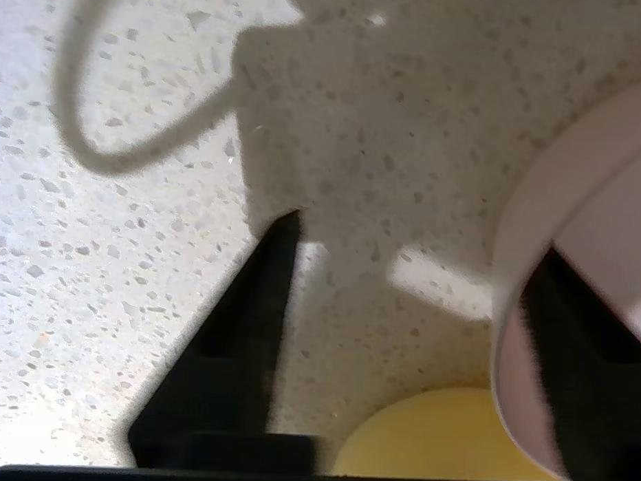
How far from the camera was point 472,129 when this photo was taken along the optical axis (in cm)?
12.4

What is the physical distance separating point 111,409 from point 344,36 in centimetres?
17.5

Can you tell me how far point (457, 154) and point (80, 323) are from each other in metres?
0.144

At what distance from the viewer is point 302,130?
0.421 ft

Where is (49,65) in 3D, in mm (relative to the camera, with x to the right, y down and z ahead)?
(-70, -46, 125)

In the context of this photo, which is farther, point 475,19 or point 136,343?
point 136,343

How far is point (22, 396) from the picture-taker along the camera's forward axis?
194mm

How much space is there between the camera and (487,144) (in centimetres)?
12.5

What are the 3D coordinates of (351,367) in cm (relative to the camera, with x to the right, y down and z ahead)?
(1.2, 4.9, 17.2)

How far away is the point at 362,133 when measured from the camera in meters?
0.127

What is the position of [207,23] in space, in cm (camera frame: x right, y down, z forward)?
(-2.8, -5.5, 11.7)

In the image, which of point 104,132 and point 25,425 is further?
point 25,425

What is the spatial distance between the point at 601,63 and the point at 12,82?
0.515ft

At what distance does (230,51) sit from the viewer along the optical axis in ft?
0.393

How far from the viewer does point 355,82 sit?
0.121m

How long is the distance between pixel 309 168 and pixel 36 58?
0.076 meters

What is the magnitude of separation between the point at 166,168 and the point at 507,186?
0.102 meters

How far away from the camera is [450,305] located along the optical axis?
0.154 meters

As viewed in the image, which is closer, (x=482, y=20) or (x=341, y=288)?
(x=482, y=20)

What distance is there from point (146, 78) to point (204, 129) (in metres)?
0.019

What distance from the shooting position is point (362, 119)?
0.411 ft
